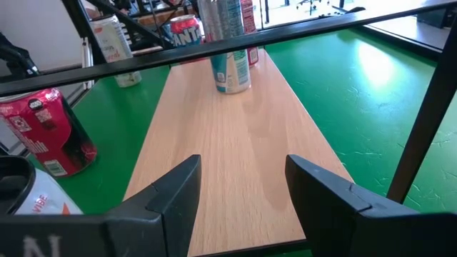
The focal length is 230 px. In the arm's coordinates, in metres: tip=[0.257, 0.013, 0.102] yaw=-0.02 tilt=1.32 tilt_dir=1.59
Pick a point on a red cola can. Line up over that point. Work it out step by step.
Red cola can: pixel (37, 114)
Spot straight below the gripper: (264, 252)
Gap right in the image ≈ -0.240 m
Gap up in the image ≈ 0.149 m
Image right, in the arm's axes = (cos(yaw), sin(yaw)) = (cos(-0.02), sin(-0.02)) = (1.000, -0.020)
Image up, in the arm's axes = (-sin(yaw), cos(yaw)) = (0.020, 1.000)
Move = gap right × image right + gap up × image up = -0.240 × (1.000, -0.020) + 0.149 × (0.020, 1.000) = (-0.237, 0.154) m
Target = tip + move = (0.257, 0.013) + (-0.237, 0.154) = (0.020, 0.167) m
Distance to move = √((-0.237)² + 0.154²) = 0.283 m
Lined up already (within 0.02 m)? 0.283 ≥ 0.02, so no
